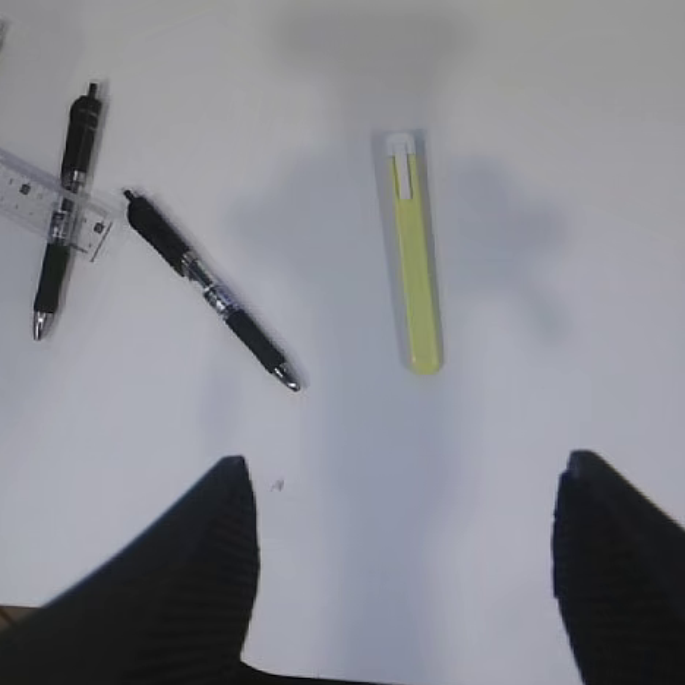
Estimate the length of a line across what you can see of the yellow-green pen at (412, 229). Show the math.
Real size ≈ 12.7 cm
Edge pixels: (402, 134), (427, 373)
Apparent size = √((427 - 402)² + (373 - 134)²) = 240 px
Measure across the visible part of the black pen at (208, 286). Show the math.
Real size ≈ 13.8 cm
Edge pixels: (128, 200), (298, 381)
Apparent size = √((298 - 128)² + (381 - 200)²) = 248 px
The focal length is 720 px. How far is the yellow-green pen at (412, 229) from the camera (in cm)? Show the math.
Depth = focal length × real size / apparent size = 720 × 12.7 / 240 = 38.1 cm
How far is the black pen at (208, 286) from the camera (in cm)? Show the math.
Depth = focal length × real size / apparent size = 720 × 13.8 / 248 = 40.1 cm
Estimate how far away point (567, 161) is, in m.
0.377
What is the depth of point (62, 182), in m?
0.405
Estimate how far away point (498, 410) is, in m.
0.373
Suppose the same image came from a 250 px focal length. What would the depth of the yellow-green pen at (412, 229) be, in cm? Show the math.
Depth = focal length × real size / apparent size = 250 × 12.7 / 240 = 13.2 cm
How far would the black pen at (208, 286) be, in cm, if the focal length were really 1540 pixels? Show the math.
Depth = focal length × real size / apparent size = 1540 × 13.8 / 248 = 85.7 cm
